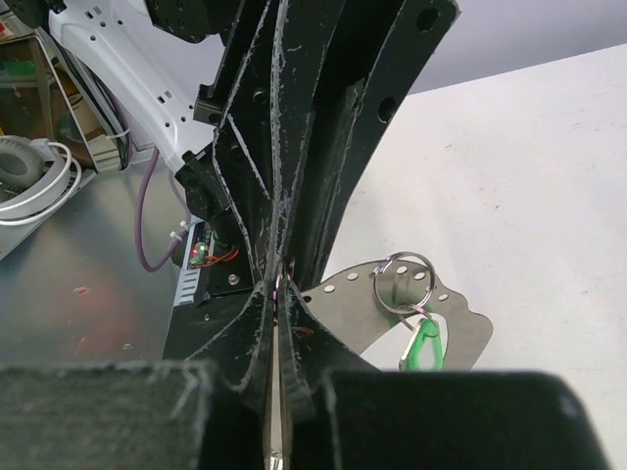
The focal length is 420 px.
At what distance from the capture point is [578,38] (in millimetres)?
749

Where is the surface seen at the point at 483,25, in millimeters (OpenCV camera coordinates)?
(283, -350, 729)

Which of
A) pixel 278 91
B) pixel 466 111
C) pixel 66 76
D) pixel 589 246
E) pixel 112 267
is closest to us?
pixel 278 91

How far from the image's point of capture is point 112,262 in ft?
1.951

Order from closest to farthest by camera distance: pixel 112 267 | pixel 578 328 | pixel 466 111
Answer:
1. pixel 578 328
2. pixel 112 267
3. pixel 466 111

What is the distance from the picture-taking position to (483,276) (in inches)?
17.78

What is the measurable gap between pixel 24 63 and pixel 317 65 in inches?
32.89

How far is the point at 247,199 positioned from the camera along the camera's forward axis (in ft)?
0.482

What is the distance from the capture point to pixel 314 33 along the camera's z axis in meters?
0.130

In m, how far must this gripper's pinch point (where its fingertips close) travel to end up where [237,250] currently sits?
0.404

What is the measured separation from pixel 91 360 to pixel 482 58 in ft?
2.570

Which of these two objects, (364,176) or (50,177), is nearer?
(364,176)

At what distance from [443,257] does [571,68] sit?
1.423 feet

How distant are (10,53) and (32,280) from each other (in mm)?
436

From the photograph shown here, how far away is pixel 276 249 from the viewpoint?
140 mm

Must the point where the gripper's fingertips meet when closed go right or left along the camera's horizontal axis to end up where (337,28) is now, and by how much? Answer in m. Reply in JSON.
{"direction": "right", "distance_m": 0.020}

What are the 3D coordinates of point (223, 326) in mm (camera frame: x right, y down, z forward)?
(-102, 104, 471)

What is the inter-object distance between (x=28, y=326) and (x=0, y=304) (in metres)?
0.090

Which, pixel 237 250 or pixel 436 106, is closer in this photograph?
pixel 237 250

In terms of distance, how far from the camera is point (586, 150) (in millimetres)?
549

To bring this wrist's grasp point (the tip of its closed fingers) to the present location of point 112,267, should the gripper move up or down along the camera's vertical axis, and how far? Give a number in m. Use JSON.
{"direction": "down", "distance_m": 0.028}

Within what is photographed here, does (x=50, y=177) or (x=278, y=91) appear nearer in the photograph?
(x=278, y=91)

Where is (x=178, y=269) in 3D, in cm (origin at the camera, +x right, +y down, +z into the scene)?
(-18.2, 4.7, 55.9)

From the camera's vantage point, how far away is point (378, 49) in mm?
138

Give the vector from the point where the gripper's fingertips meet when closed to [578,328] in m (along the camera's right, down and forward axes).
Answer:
(0.249, 0.065, 0.246)

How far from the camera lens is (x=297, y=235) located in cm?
14.6

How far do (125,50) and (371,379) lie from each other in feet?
1.515
